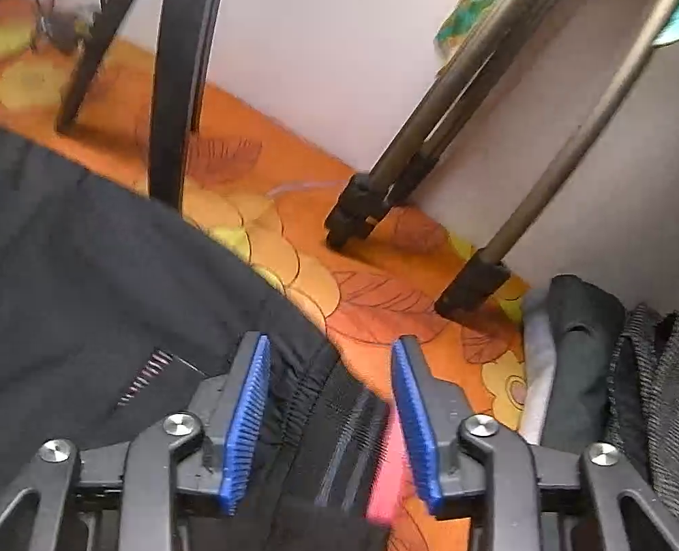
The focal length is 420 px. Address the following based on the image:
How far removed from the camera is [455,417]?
0.284ft

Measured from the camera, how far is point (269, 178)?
268 mm

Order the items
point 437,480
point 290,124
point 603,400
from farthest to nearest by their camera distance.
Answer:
point 290,124, point 603,400, point 437,480

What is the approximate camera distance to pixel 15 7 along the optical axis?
0.823 feet

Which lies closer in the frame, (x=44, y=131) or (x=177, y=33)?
(x=177, y=33)

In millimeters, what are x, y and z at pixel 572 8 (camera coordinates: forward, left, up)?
(196, -150, 165)

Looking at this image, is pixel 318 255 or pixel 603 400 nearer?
pixel 603 400

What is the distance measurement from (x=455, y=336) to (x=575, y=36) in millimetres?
213

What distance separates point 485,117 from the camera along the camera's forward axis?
274 millimetres

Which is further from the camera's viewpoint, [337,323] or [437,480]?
[337,323]

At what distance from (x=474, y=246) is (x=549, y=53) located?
0.542 feet

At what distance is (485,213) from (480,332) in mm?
102

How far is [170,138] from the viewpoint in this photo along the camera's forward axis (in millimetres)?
168

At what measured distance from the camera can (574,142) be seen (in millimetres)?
199

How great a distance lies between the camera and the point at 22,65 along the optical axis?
8.70 inches

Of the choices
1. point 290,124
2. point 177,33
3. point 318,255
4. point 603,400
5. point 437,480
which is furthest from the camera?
point 290,124

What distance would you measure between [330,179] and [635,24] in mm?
246

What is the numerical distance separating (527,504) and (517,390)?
216mm

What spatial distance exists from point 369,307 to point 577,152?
14.8 cm

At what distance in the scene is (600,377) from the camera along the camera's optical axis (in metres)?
0.196

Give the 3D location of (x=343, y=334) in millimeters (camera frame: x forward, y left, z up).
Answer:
(219, -2, -31)

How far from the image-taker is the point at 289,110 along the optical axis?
1.053 ft

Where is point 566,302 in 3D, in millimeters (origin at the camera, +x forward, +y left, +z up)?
(244, -147, -20)
